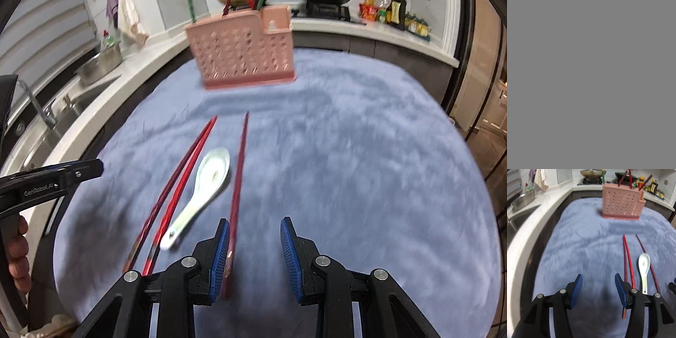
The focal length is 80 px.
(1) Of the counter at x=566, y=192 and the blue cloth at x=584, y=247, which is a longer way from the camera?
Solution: The counter is farther.
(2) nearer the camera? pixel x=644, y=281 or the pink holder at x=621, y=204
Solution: Pretty sure it's pixel x=644, y=281.
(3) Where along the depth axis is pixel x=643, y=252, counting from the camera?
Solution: I'd say 22 cm.
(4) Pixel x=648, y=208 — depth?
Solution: Depth: 69 cm.
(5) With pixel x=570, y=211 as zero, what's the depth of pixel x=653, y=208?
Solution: Pixel x=653, y=208 sits 29 cm further back.
